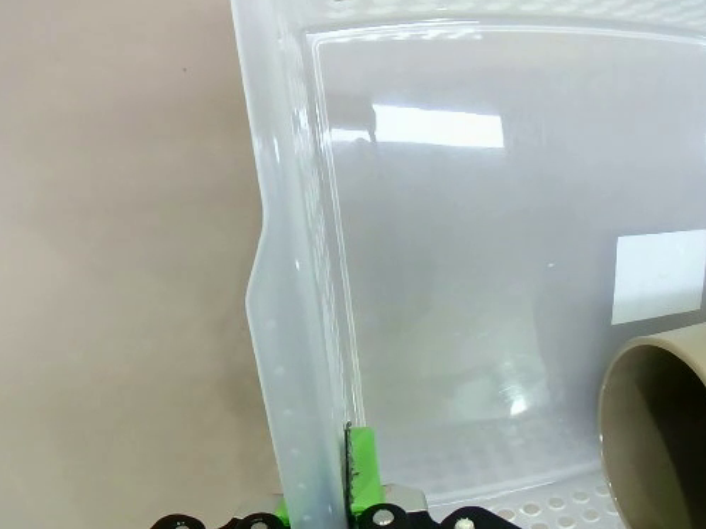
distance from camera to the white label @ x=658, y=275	0.185 meters
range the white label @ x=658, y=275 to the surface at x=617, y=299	0.022 meters
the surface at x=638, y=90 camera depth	0.166 meters
